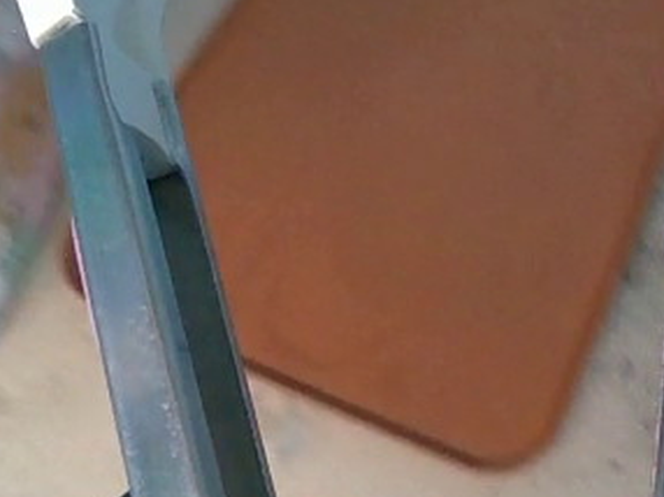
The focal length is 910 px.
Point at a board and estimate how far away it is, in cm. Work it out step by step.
Location: (444, 124)
Edge pixels: (202, 39), (642, 220)
Size in pixels = √((642 − 202)² + (220 − 39)²) = 476 px
Real size ≈ 27.7 cm
Distance = focal length × real size / size in pixels = 910 × 27.7 / 476 = 53.0 cm
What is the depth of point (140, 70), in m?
0.10
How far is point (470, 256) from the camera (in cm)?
47.7
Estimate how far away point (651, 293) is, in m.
0.47
